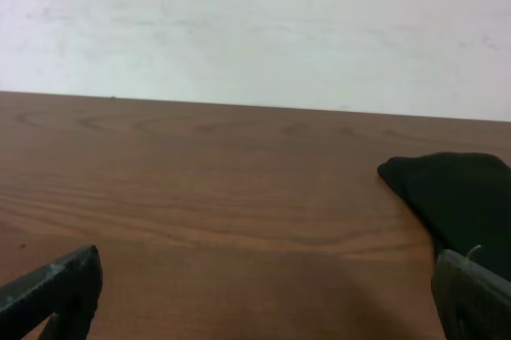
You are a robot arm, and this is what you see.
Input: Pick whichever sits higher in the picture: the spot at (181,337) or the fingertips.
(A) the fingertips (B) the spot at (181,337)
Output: (A)
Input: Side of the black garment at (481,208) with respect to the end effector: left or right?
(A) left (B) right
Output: (B)
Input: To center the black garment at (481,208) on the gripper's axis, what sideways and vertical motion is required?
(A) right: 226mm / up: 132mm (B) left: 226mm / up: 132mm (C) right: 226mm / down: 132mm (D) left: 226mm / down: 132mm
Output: (C)
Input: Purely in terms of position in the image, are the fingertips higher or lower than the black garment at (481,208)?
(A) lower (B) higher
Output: (A)
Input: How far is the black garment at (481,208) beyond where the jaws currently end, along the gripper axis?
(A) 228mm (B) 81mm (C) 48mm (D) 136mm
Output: (A)
